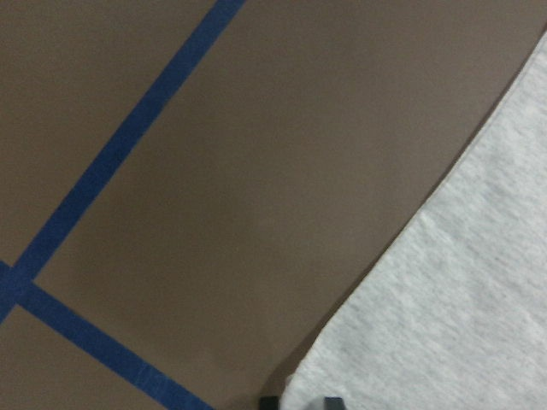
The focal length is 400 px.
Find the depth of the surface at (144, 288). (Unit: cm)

15.9 cm

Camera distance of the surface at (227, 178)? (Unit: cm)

16.5 cm

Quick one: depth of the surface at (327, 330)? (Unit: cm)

16.1 cm

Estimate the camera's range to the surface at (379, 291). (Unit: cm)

16.3 cm

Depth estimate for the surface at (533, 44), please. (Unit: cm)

17.7 cm

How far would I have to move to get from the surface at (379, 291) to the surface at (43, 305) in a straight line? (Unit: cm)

13.4 cm

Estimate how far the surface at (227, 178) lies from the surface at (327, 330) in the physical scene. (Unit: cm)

7.4 cm

